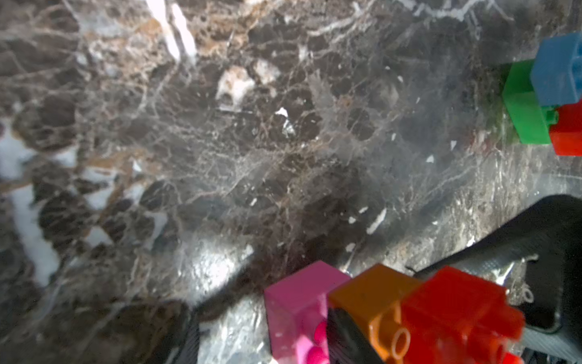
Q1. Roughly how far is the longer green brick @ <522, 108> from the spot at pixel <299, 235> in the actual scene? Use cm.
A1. 23 cm

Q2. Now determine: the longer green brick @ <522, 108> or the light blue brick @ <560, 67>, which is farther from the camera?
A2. The longer green brick

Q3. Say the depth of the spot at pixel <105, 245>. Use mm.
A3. 76 mm

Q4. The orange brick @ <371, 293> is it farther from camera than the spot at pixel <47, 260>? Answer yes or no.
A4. Yes

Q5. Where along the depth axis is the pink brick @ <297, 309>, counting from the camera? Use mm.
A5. 101 mm

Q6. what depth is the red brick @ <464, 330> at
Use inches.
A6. 4 in

